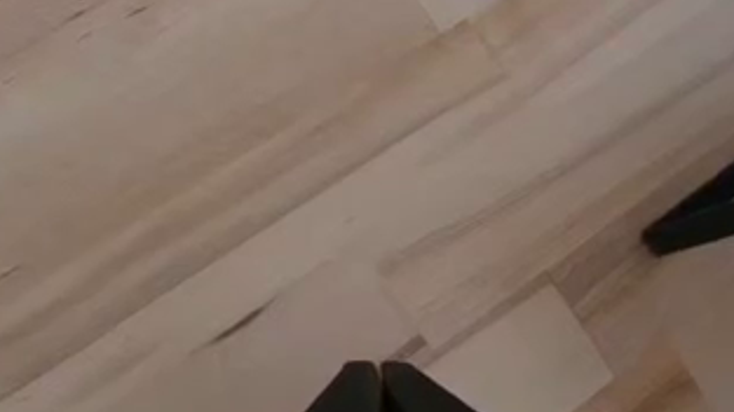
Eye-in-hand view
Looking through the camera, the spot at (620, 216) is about 11.2 inches away.
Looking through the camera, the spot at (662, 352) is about 11.0 inches away.
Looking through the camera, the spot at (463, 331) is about 10.4 inches away.
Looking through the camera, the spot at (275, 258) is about 9.9 inches away.
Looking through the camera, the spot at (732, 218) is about 9.7 inches away.
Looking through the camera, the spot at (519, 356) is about 10.5 inches away.
